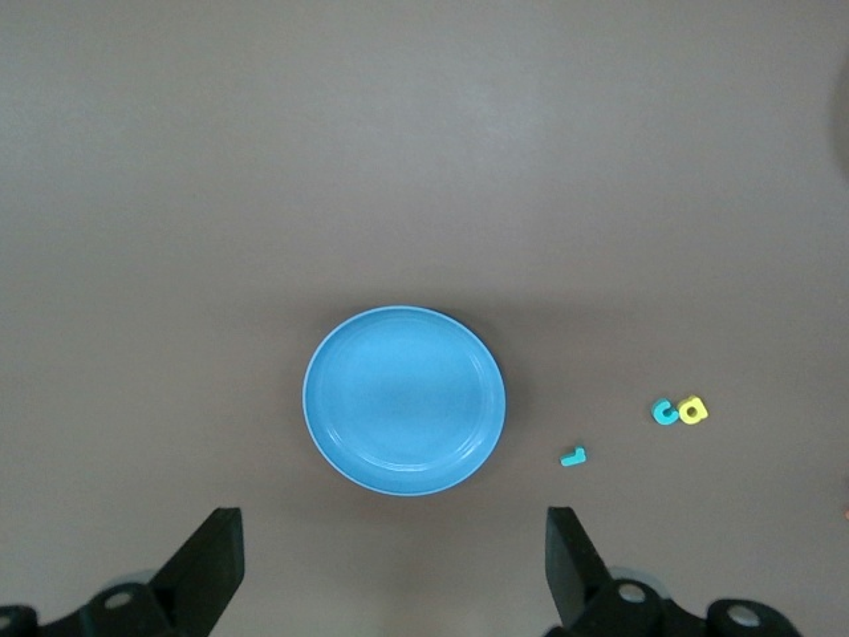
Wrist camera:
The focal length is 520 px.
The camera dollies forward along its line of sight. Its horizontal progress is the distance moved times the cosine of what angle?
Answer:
77°
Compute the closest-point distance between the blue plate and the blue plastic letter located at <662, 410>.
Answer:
6 in
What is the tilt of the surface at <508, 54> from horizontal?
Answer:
0°
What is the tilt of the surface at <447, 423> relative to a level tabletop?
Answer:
3°
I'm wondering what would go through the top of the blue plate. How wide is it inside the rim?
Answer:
7 in
